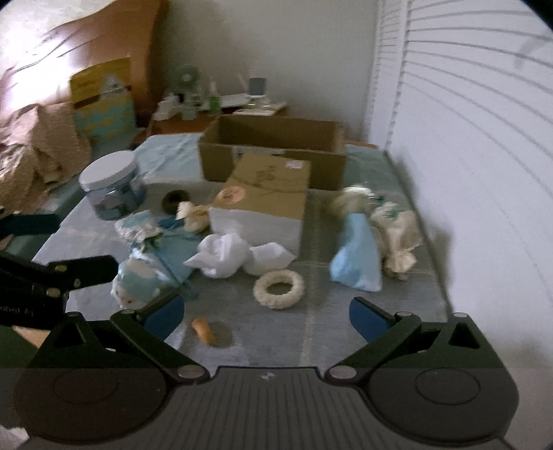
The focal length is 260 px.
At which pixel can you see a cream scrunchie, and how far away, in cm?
(278, 289), 25.3 cm

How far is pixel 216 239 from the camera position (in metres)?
0.256

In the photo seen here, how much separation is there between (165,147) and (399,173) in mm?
505

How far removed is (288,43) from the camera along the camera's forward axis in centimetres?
80.0

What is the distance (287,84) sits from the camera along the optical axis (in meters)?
0.921

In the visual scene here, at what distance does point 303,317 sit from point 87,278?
183 millimetres

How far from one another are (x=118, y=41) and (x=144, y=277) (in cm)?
112.0

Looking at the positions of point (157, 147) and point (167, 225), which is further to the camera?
point (157, 147)

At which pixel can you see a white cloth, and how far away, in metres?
(226,254), 0.242 metres

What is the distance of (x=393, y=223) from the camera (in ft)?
0.862

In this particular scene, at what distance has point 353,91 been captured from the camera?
0.891 metres

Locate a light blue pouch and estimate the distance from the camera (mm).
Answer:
(358, 256), 242 mm

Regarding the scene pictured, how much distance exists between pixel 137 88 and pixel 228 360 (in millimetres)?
1024

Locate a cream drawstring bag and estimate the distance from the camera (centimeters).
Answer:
(397, 232), 25.1 centimeters

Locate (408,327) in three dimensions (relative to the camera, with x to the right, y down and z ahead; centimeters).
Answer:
(4.9, 3.1, 7.7)

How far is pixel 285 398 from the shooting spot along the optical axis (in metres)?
0.047

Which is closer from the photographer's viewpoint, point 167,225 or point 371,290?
point 371,290

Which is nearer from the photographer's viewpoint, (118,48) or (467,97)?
(467,97)

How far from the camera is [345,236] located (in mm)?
273

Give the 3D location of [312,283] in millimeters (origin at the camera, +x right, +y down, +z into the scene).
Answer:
(44, 46, 259)

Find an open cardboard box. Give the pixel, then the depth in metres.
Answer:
[273, 151], 0.351 metres

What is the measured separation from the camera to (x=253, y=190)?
0.273m
